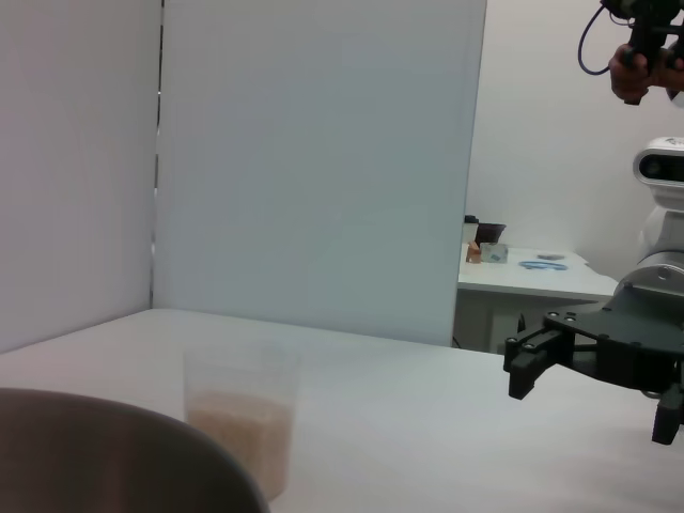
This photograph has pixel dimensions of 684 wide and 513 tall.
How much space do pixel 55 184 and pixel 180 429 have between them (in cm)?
42.0

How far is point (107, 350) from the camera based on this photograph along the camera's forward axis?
2.146ft

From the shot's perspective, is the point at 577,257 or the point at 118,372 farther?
the point at 577,257

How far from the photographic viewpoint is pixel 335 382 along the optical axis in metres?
0.602

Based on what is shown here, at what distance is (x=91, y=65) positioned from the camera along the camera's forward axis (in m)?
0.683

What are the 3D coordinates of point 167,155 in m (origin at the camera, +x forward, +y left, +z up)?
(0.831, 0.213, 0.132)

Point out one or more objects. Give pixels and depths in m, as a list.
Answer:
- white desk (533, 278): 1.500 m

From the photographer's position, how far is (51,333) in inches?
26.89

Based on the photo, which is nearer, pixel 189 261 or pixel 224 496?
pixel 224 496

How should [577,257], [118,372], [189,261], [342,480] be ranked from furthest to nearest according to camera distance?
[577,257], [189,261], [118,372], [342,480]

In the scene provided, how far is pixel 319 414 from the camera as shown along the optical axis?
1.697 feet

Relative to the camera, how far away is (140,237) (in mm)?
820

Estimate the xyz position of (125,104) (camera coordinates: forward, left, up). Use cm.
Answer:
(74.9, 23.9, 17.7)

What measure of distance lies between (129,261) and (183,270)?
0.233ft

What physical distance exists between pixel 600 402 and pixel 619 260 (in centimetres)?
135.2

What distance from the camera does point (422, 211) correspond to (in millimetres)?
756

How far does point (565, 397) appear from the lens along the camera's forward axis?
0.606 m

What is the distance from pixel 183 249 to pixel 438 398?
1.362 feet
